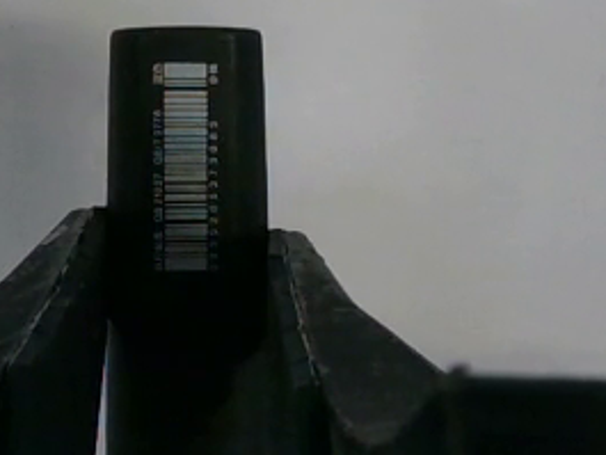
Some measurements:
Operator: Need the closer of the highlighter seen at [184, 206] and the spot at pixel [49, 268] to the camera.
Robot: The spot at pixel [49, 268] sits closer.
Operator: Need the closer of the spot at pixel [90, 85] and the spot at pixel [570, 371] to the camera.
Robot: The spot at pixel [90, 85] sits closer.
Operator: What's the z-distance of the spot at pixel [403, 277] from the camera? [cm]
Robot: Approximately 40.6 centimeters.
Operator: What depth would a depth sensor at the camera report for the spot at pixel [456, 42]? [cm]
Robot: Roughly 38.4 centimeters from the viewpoint.
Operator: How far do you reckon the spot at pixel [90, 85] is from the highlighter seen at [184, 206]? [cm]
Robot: Straight line: 16.1 centimeters.
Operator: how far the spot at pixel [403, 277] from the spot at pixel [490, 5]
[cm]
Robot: About 12.5 centimeters.
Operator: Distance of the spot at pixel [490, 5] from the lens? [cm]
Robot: 39.0 centimeters.
